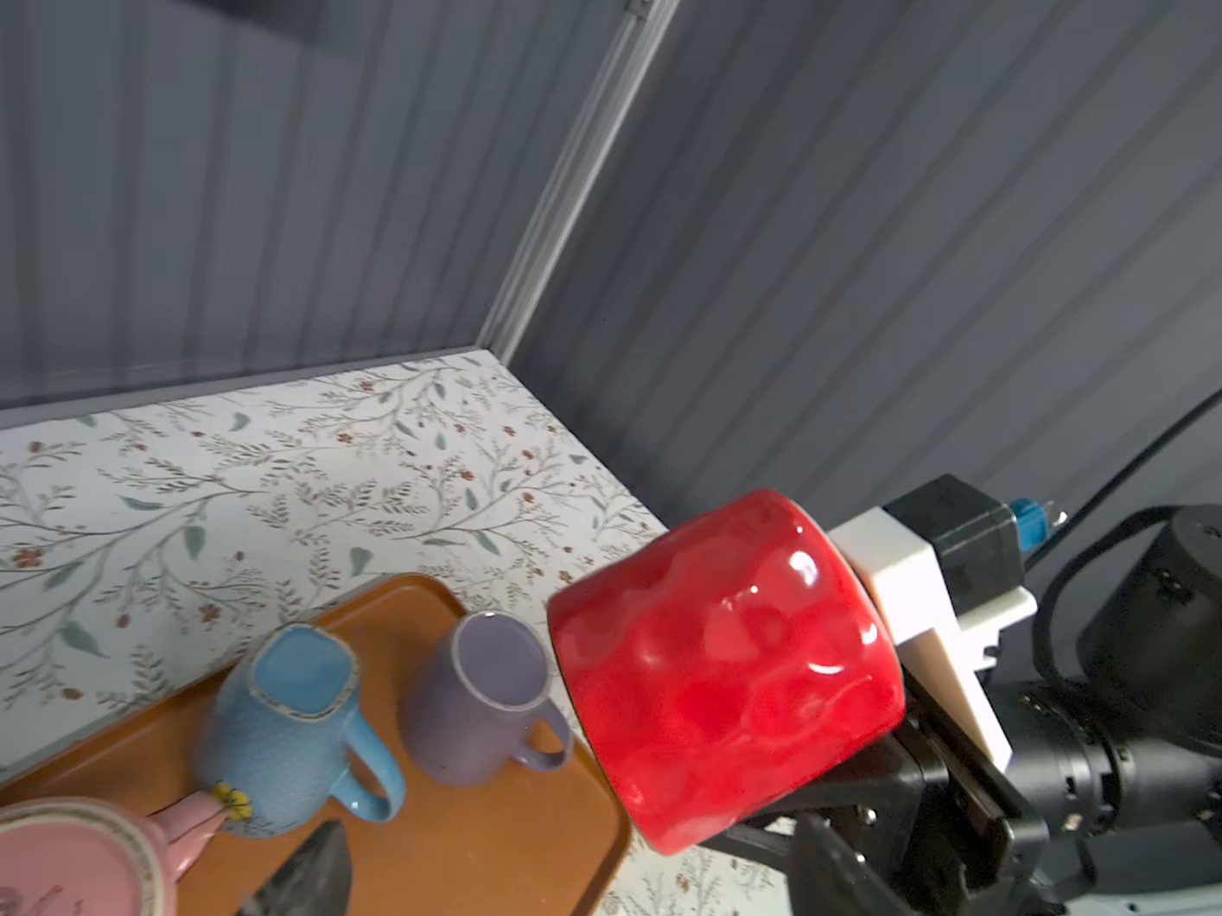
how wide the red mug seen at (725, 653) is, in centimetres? approx. 8.5 cm
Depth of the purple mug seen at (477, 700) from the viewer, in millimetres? approx. 356 mm
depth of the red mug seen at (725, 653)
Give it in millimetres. approx. 160 mm
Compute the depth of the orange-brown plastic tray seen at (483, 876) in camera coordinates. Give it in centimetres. approx. 37.5 cm
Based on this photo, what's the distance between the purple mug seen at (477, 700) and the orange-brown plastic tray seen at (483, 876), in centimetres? approx. 11.4 cm
